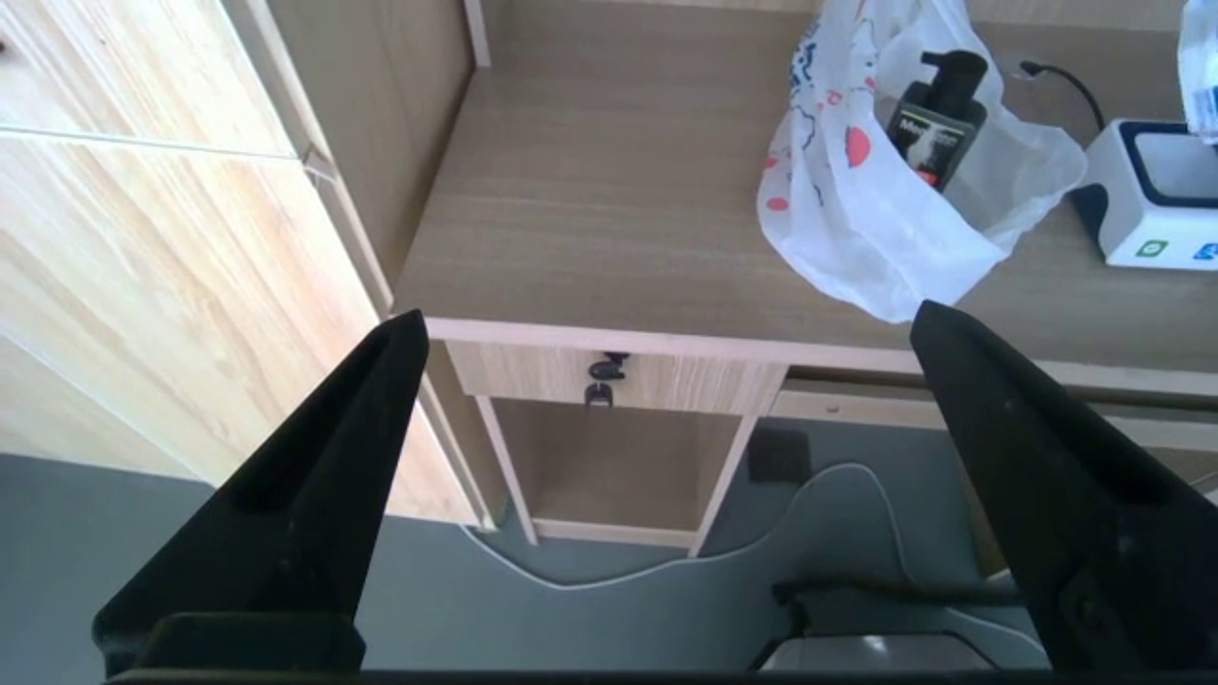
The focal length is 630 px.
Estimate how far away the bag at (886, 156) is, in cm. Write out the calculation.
Actual size ≈ 20.1 cm
Edges: (781, 254), (992, 59)
Apparent size = √((992 − 781)² + (254 − 59)²) = 287 px
Depth = focal length × actual size / apparent size = 630 × 20.1 / 287 = 44.1 cm
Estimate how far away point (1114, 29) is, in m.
0.71
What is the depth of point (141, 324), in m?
0.63
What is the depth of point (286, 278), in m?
0.52
